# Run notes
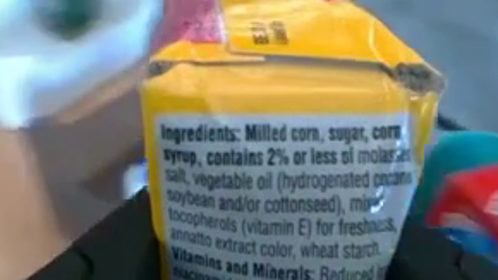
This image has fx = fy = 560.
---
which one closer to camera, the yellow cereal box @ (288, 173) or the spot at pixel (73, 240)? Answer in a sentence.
Of the yellow cereal box @ (288, 173) and the spot at pixel (73, 240), the one in front from the camera's view is the yellow cereal box @ (288, 173).
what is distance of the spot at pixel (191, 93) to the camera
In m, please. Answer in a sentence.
The depth of the spot at pixel (191, 93) is 0.071 meters.
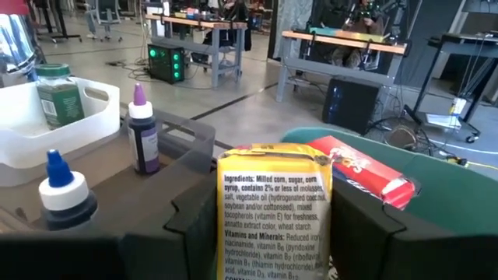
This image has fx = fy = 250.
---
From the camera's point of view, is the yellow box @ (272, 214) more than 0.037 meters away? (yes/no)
yes
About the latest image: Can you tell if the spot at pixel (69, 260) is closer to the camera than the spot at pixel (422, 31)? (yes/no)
yes
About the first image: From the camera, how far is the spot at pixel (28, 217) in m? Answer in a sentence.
Looking through the camera, the spot at pixel (28, 217) is about 0.402 meters away.
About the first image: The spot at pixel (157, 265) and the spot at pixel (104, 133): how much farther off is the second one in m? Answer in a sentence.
The camera's distance to the spot at pixel (104, 133) is greater than its distance to the spot at pixel (157, 265) by 0.394 meters.
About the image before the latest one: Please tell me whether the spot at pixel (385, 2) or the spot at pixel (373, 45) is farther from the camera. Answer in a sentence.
As for the spot at pixel (385, 2) and the spot at pixel (373, 45), the farther away is the spot at pixel (385, 2).
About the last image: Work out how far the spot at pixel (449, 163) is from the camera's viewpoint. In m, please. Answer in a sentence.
The picture puts the spot at pixel (449, 163) at a depth of 0.198 meters.
